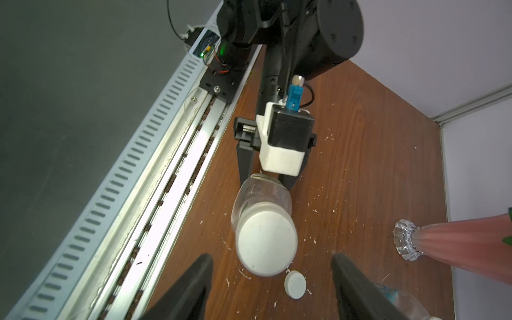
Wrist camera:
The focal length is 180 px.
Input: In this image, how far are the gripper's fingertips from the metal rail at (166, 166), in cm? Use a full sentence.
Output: The metal rail at (166, 166) lies roughly 28.1 cm from the fingertips.
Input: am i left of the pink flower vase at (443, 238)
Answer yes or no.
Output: yes
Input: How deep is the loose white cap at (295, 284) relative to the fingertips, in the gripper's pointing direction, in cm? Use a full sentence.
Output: The loose white cap at (295, 284) lies ahead of the gripper tips, along the gripper axis, by 14.3 cm.
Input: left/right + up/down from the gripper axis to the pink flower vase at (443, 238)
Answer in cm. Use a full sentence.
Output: To center the pink flower vase at (443, 238) on the tool axis, the gripper moves 35.1 cm right and 19.7 cm down.
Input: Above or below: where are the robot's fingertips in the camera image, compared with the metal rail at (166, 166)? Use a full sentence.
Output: In the camera image, the robot's fingertips are below the metal rail at (166, 166).
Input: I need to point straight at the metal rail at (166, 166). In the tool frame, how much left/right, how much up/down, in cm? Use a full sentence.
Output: The sideways and vertical offset from the gripper's axis to the metal rail at (166, 166) is 17.4 cm left and 5.9 cm down.
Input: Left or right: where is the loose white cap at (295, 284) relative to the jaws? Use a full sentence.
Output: Compared with the jaws, the loose white cap at (295, 284) is off to the right.
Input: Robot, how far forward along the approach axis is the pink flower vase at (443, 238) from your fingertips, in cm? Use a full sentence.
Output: The along-axis distance from the fingertips to the pink flower vase at (443, 238) works out to 19.3 cm.
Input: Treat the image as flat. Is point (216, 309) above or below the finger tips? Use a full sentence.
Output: In the image, point (216, 309) is below the finger tips.
